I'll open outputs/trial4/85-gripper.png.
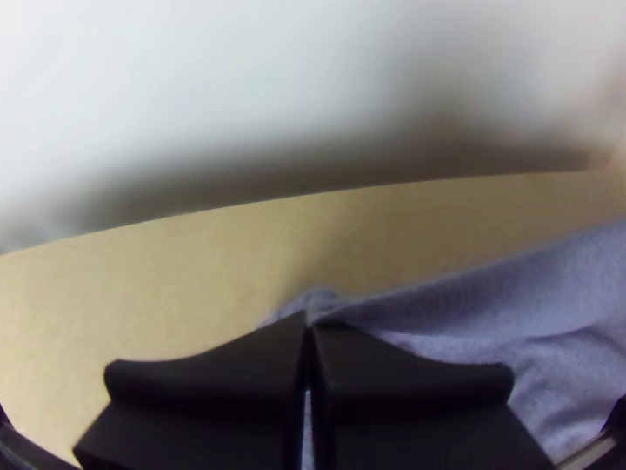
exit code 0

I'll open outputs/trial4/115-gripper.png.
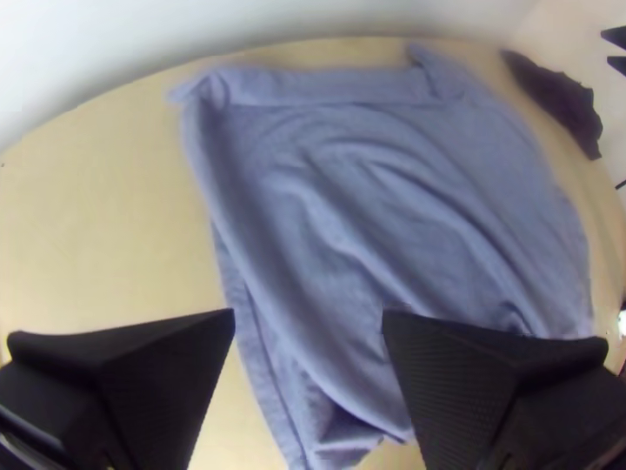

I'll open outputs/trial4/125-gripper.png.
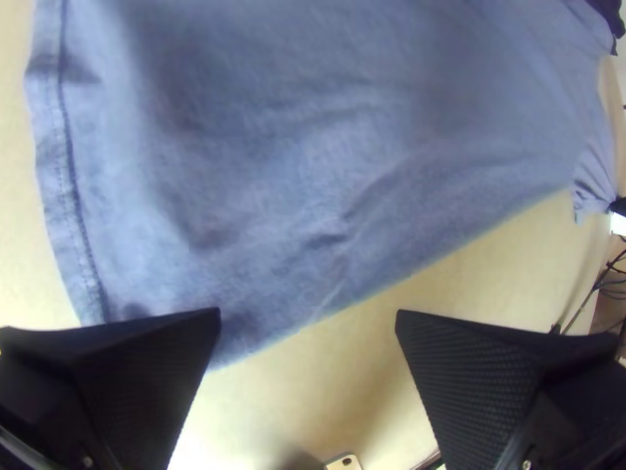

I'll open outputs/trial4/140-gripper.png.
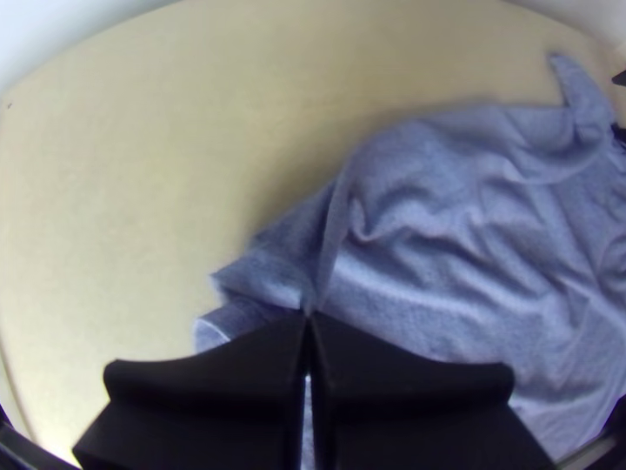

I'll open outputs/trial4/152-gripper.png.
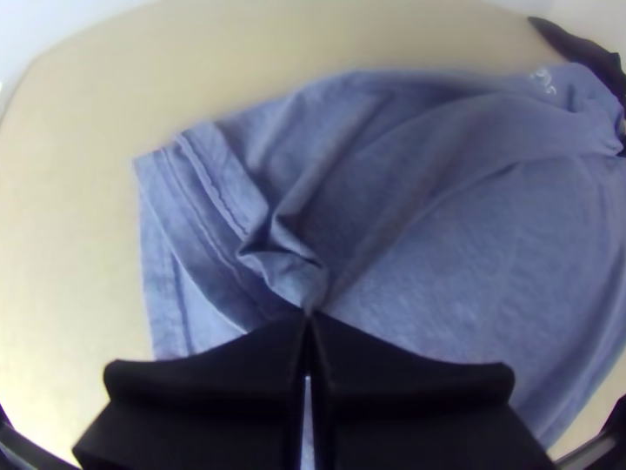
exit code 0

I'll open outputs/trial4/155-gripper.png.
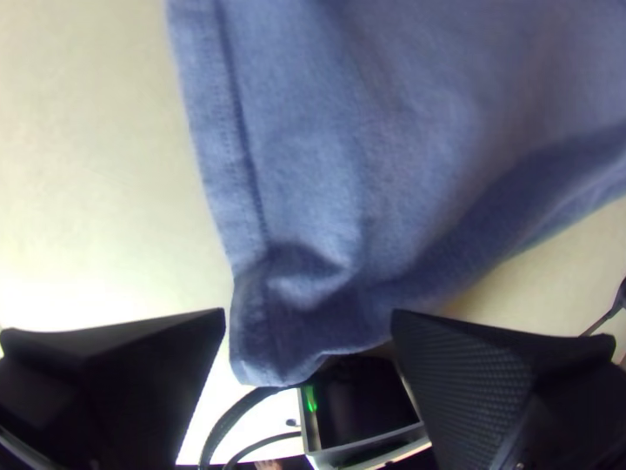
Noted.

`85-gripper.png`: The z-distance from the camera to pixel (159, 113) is 306 millimetres.
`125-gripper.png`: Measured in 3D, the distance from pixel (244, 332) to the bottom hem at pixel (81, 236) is 95 millimetres.
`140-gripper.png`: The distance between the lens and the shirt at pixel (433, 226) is 168 millimetres.
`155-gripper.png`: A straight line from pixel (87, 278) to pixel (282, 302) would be 109 millimetres long.
